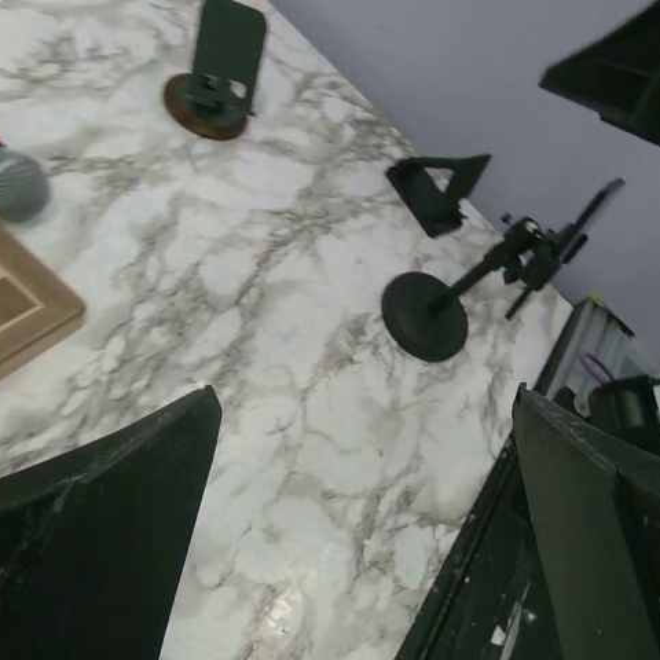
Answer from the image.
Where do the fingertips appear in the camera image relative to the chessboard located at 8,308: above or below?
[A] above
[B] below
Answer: B
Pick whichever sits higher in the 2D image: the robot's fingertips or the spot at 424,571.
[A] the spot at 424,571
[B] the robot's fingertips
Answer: B
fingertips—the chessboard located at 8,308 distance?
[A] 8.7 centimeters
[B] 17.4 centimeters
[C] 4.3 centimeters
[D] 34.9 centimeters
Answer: D
